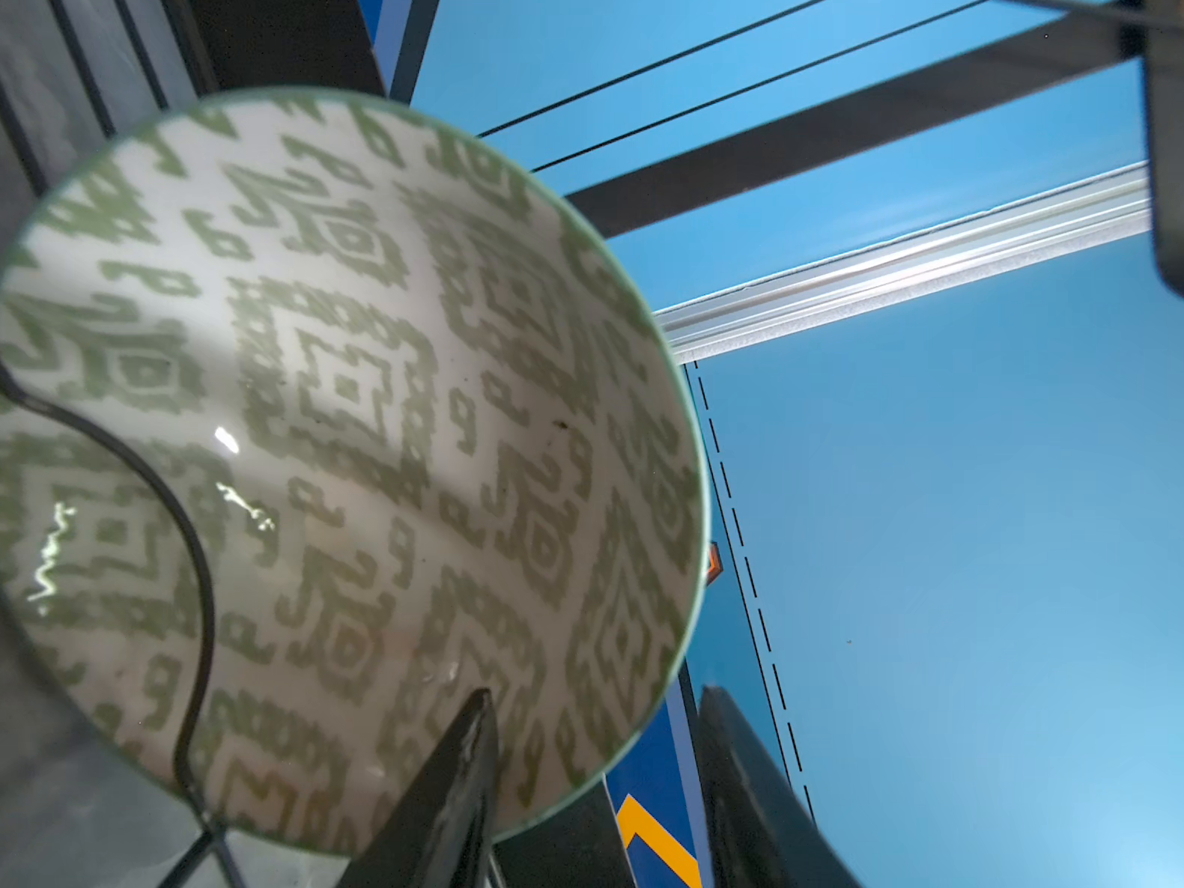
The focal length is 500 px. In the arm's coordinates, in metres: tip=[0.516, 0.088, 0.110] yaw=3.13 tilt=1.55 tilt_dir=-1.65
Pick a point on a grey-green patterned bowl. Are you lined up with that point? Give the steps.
Grey-green patterned bowl: at (295, 288)
Going straight down, the gripper lands at: (562, 726)
Gap right in the picture ≈ -0.081 m
Gap up in the picture ≈ 0.043 m
Picture right, in the arm's axes = (cos(yaw), sin(yaw)) = (cos(3.13), sin(3.13)) = (-1.000, 0.012)
Picture up, in the arm's axes = (-sin(yaw), cos(yaw)) = (-0.012, -1.000)
Move = gap right × picture right + gap up × picture up = -0.081 × (-1.000, 0.012) + 0.043 × (-0.012, -1.000) = (0.080, -0.044) m
New position = tip + move = (0.516, 0.088) + (0.080, -0.044) = (0.596, 0.044) m
Distance to move = √(0.080² + (-0.044)²) = 0.091 m
Lined up (within 0.02 m)? 0.091 ≥ 0.02, so no
